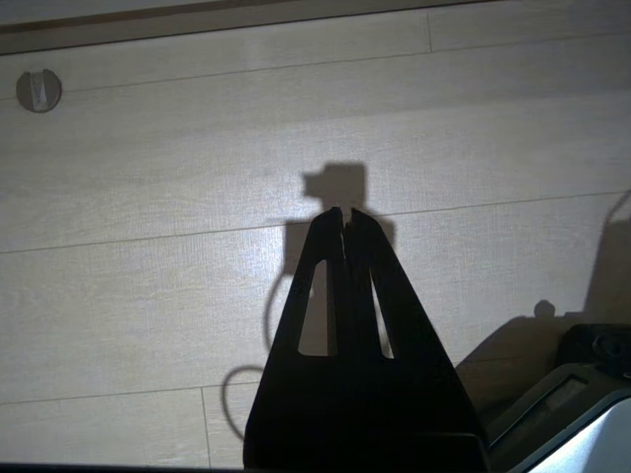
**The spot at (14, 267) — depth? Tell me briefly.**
It's roughly 57.1 cm from the lens.

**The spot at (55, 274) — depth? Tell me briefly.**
It's roughly 57.0 cm from the lens.

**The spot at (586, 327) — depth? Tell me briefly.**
It's roughly 51.5 cm from the lens.

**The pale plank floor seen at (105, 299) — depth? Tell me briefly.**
It's roughly 57.0 cm from the lens.

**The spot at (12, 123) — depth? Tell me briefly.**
It's roughly 56.5 cm from the lens.

